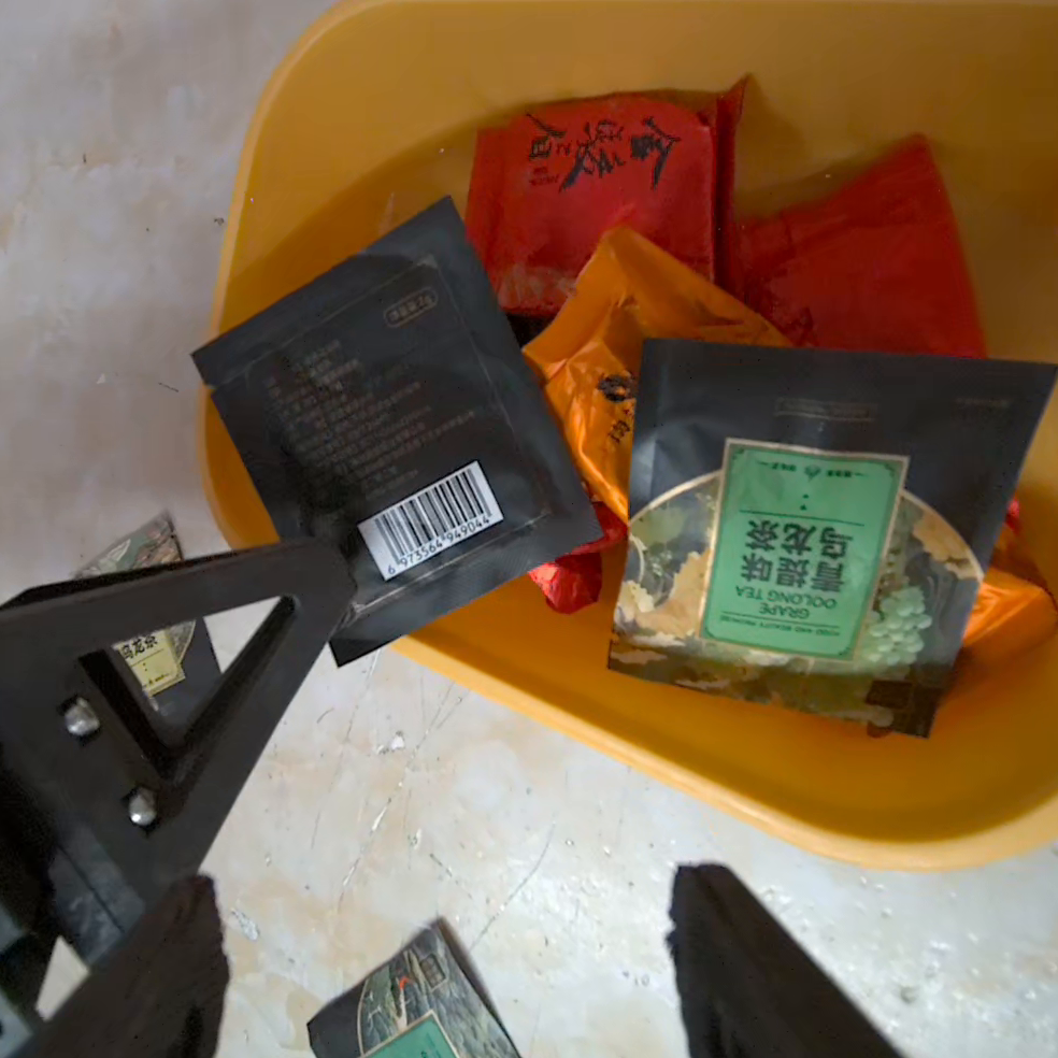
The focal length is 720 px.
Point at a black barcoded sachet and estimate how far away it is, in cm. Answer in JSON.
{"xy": [384, 440], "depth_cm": 19.3}
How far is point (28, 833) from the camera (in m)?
0.14
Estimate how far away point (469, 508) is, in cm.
19.1
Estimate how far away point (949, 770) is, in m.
0.16
